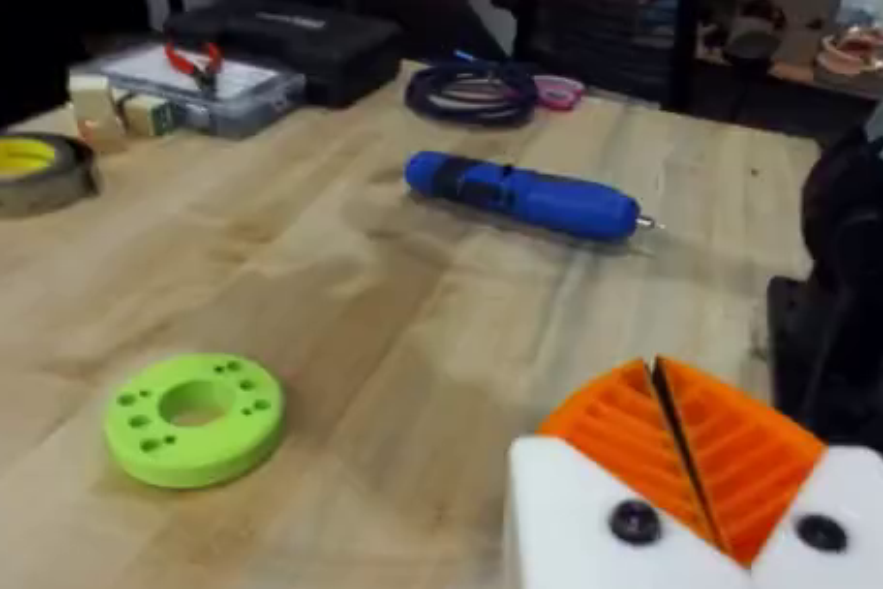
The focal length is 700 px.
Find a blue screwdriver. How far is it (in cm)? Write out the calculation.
Location: (579, 208)
Endpoints: (406, 165), (650, 226)
Size in pixels = √((650 - 406)² + (226 - 165)²) = 252 px
Actual size ≈ 22.1 cm
Distance = focal length · actual size / size in pixels = 700 · 22.1 / 252 = 61.4 cm
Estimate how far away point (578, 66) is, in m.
1.615
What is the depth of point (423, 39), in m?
1.758
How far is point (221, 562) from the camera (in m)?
0.320
